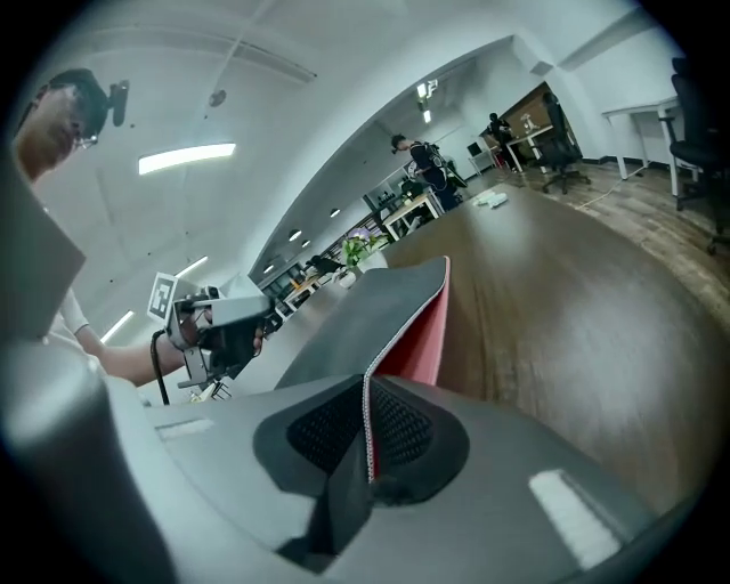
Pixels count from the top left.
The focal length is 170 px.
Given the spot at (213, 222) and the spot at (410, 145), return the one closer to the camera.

The spot at (410, 145), I think.

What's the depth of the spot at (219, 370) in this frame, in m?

It's about 0.2 m away.

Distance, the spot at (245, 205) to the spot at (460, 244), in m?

Estimated: 4.5 m.

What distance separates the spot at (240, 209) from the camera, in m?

It's about 3.3 m away.

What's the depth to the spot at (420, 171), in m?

It's 2.0 m away.

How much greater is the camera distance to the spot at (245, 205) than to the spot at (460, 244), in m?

It's 2.9 m farther away.

